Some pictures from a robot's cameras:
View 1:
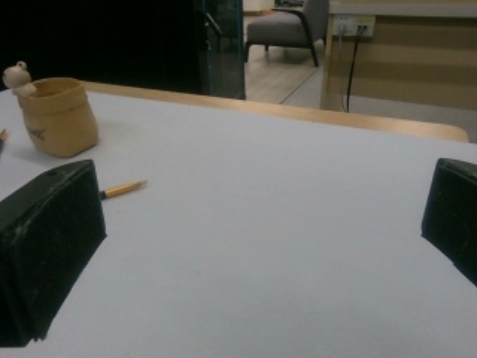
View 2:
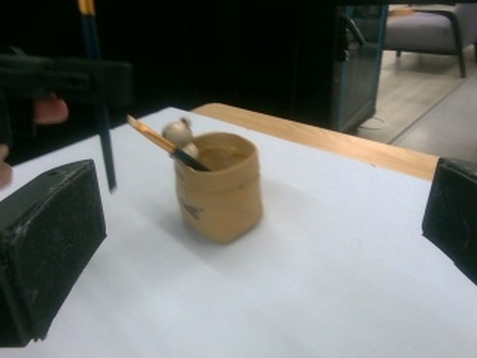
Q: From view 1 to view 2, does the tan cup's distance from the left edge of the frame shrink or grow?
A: grow
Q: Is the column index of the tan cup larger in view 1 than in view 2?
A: no
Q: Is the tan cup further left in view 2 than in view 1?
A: no
